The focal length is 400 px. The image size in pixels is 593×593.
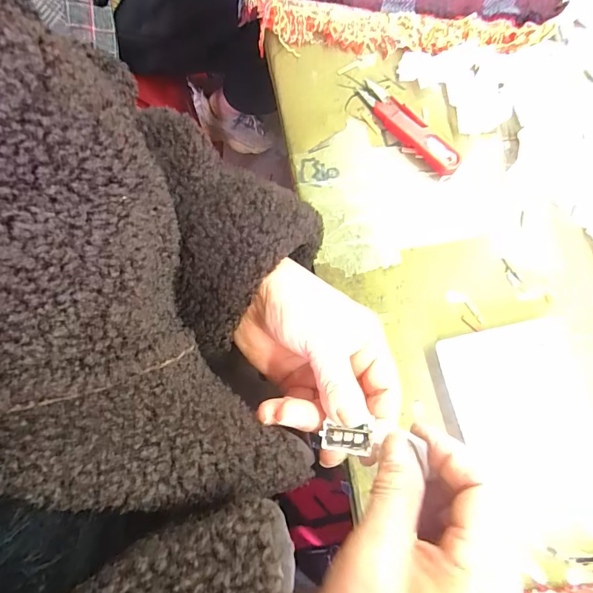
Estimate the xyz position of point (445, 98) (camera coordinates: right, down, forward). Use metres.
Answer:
(0.127, -0.169, 0.340)

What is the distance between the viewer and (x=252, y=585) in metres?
0.128

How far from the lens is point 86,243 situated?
0.140m

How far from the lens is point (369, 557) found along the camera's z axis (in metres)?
0.155

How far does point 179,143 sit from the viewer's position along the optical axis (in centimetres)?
24.3

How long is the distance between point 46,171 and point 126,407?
0.083 meters

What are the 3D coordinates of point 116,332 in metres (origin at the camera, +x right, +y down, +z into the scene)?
(-0.066, 0.013, 0.147)

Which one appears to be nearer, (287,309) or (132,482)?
(132,482)

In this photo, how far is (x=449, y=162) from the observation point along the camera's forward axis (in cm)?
32.1

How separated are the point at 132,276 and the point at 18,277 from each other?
1.58 inches

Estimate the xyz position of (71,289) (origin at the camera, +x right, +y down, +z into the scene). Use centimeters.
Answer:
(-7.7, -0.2, 13.7)

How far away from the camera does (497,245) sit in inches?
12.53

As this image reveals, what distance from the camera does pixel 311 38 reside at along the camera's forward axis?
0.351 meters

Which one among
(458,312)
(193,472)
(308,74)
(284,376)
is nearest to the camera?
(193,472)

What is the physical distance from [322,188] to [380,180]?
48 mm

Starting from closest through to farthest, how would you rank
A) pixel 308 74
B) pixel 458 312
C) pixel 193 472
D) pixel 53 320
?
pixel 53 320 < pixel 193 472 < pixel 458 312 < pixel 308 74

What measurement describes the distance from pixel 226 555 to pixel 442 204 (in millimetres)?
283

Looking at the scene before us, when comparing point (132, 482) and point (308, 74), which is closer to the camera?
point (132, 482)

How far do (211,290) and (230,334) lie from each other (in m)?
0.031

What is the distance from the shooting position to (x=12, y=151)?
0.112 metres

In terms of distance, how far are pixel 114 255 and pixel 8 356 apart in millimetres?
48

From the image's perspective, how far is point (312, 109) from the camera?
33.5 centimetres

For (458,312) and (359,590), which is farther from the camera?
(458,312)
